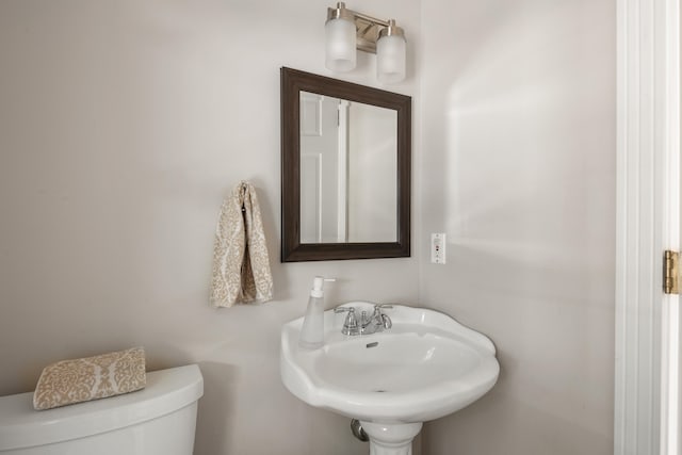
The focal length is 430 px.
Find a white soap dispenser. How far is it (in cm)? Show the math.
Position in the image: (314, 317)
Opposite edges: (309, 348), (320, 276)
Apparent size = √((320 - 309)² + (348 - 276)²) = 73 px
Actual size ≈ 22.4 cm
Depth = focal length · actual size / apparent size = 430 · 22.4 / 73 = 131.9 cm
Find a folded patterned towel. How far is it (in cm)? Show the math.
Position in the image: (91, 378)
Opposite edges: (33, 393), (144, 364)
Apparent size = √((144 - 33)² + (393 - 364)²) = 115 px
Actual size ≈ 27.5 cm
Depth = focal length · actual size / apparent size = 430 · 27.5 / 115 = 102.8 cm
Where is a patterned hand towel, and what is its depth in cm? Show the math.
Position in the image: (240, 252)
Opposite edges: (239, 303), (242, 181)
Apparent size = √((242 - 239)² + (303 - 181)²) = 122 px
Actual size ≈ 36.2 cm
Depth = focal length · actual size / apparent size = 430 · 36.2 / 122 = 127.6 cm
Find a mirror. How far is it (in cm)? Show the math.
Position in the image: (343, 171)
Opposite edges: (333, 79), (354, 258)
Apparent size = √((354 - 333)² + (258 - 79)²) = 180 px
Actual size ≈ 63.5 cm
Depth = focal length · actual size / apparent size = 430 · 63.5 / 180 = 151.7 cm
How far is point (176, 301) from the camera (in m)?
1.261
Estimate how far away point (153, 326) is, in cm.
123.6
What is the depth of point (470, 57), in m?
1.488
